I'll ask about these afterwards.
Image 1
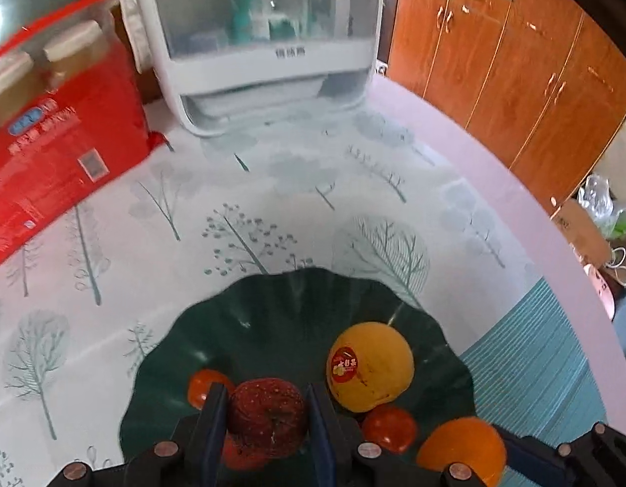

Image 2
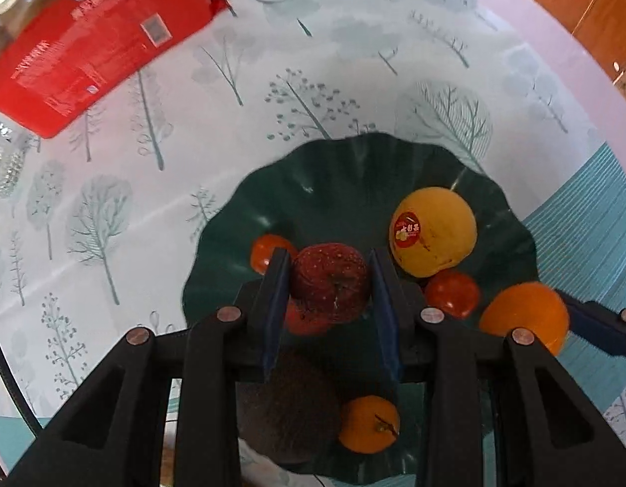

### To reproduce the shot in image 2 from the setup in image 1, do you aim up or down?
down

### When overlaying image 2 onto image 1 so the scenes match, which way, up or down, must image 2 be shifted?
down

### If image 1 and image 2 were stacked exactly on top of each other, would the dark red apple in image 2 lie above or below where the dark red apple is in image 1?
above

